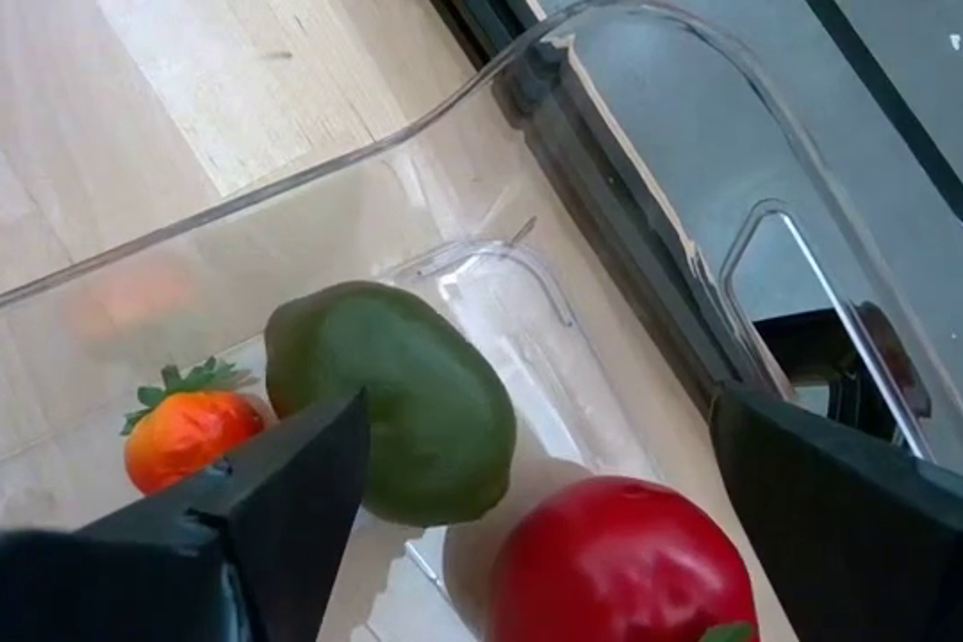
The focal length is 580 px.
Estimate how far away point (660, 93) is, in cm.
21.3
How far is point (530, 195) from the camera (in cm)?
20.7
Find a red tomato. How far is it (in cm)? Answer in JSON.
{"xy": [619, 567], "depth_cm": 12.3}
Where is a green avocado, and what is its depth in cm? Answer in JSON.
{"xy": [359, 337], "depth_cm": 13.3}
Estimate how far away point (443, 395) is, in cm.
12.6
